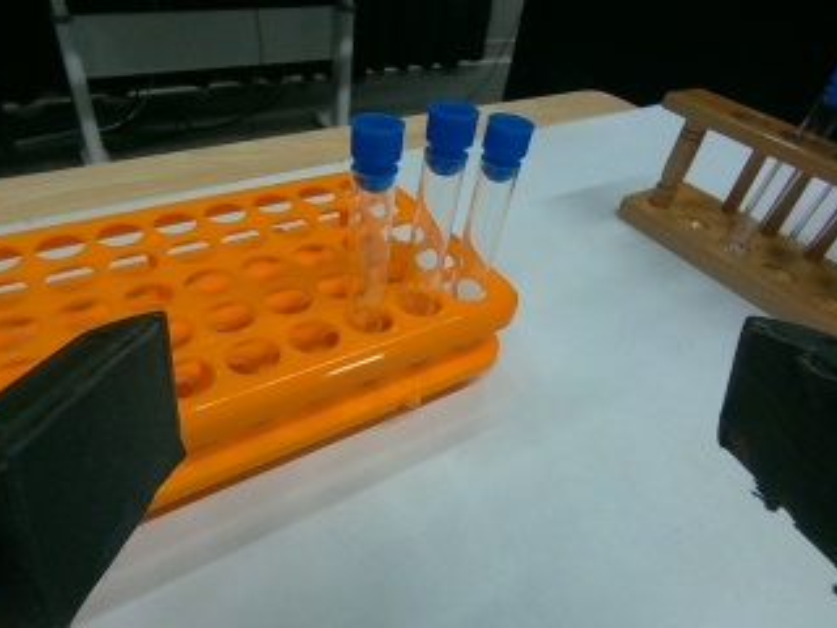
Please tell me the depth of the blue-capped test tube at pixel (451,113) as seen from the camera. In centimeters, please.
17.5 cm
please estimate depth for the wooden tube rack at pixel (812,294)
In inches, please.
12.5 in
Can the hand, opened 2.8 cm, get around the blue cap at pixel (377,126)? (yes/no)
yes
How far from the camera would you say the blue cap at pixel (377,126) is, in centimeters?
16.5 cm
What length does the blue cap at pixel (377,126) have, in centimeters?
2.2 cm
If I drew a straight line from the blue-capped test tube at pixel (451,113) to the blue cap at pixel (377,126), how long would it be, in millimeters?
26 mm
